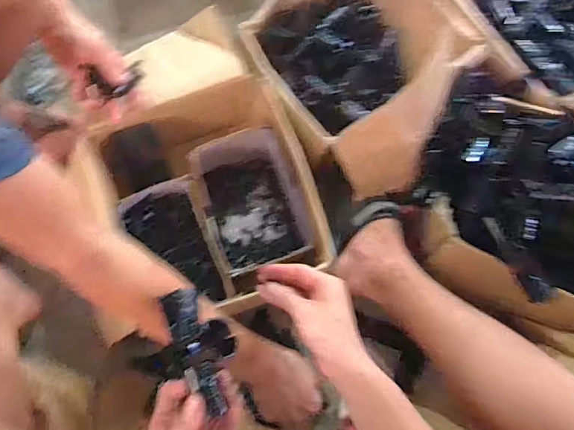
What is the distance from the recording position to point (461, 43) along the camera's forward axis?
75.1 cm

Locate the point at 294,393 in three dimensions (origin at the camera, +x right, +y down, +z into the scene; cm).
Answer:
(0.9, 23.3, 57.9)

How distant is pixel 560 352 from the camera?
2.184 feet

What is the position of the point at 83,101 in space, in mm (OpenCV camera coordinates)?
(-301, -168, 633)

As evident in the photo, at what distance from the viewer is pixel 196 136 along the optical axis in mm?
745

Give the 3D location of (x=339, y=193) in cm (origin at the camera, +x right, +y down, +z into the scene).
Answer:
(8.1, -3.3, 69.6)

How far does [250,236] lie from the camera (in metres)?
0.74

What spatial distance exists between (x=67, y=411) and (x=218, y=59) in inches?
21.70

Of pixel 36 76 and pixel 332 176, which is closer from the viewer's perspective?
pixel 332 176

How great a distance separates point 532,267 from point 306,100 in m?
0.40

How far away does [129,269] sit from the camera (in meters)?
0.45

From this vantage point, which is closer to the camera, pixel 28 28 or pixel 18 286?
pixel 28 28

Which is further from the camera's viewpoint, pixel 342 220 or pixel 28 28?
pixel 342 220

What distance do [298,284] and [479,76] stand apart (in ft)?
1.57

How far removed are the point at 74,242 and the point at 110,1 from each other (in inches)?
25.07

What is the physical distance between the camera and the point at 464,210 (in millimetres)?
666

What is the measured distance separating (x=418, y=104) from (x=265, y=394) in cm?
44.9

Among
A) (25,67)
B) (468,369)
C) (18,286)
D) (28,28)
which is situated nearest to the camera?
(28,28)

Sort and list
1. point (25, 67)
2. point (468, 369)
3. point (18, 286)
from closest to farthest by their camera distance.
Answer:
1. point (468, 369)
2. point (18, 286)
3. point (25, 67)

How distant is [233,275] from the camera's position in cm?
63.2

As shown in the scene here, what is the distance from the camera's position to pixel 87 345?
799 mm

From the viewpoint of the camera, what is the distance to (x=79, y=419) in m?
0.58

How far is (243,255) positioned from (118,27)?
0.54m
